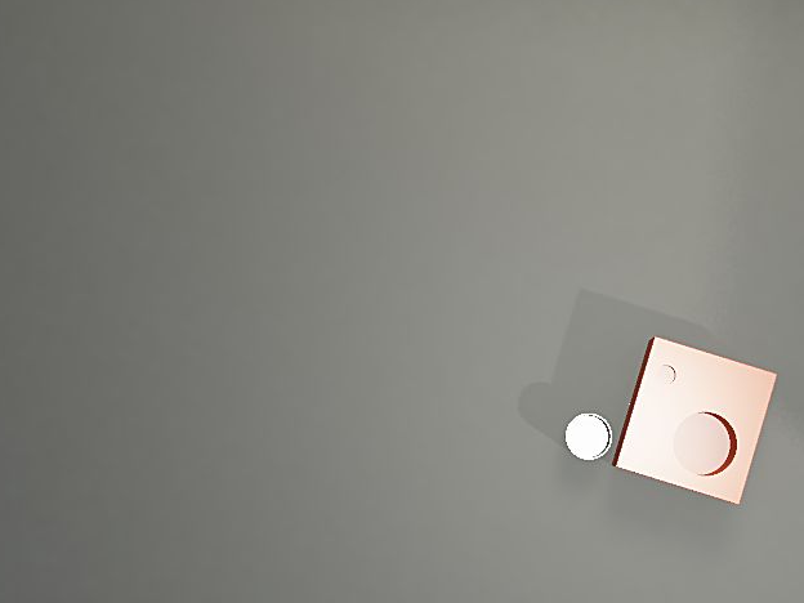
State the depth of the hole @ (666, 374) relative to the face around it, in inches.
0.3
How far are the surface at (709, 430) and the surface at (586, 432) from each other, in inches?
3.8
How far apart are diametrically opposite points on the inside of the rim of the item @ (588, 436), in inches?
1.3
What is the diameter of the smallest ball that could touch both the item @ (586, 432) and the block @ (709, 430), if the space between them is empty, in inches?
0.3
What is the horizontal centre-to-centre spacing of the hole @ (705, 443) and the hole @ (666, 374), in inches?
2.4
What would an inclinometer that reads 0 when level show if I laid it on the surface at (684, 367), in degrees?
0
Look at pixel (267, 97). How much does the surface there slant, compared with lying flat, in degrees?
0
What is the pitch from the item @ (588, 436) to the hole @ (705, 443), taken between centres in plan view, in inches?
3.5
